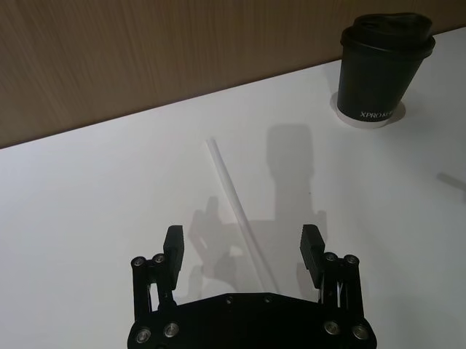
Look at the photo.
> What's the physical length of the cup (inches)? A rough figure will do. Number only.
4
